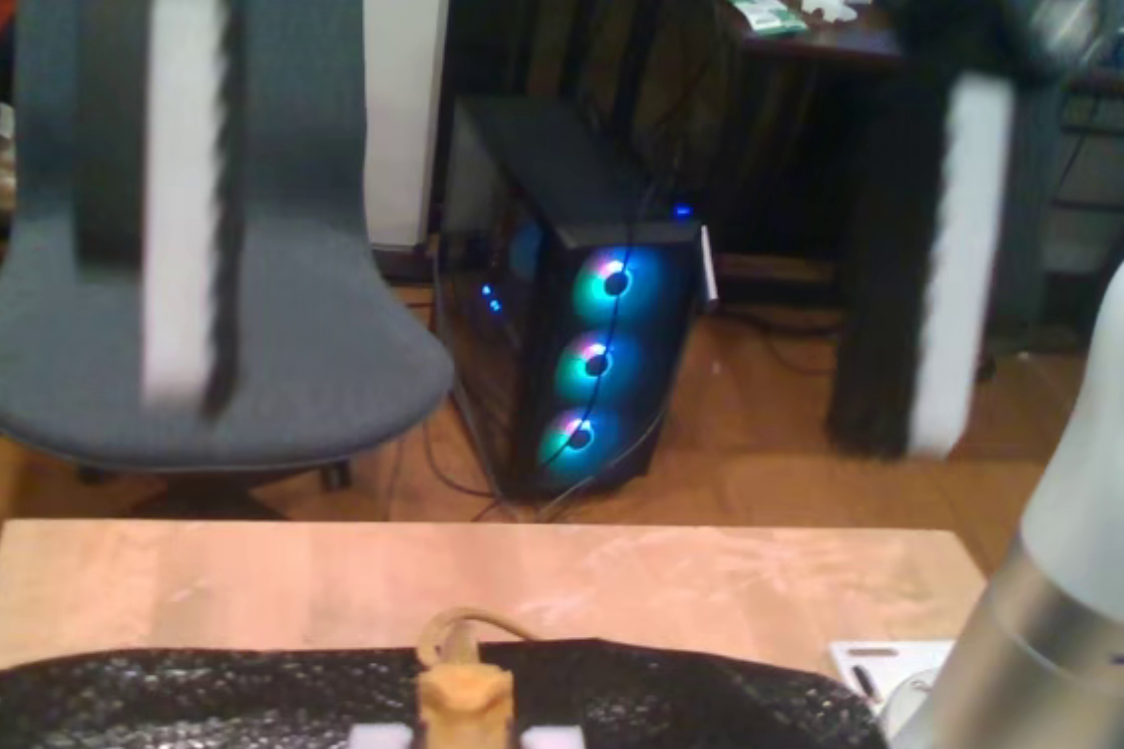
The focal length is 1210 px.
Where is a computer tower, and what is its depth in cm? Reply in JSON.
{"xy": [572, 269], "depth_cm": 182.3}
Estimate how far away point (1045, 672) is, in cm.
55.4
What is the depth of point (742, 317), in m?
2.716
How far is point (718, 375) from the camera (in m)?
2.510
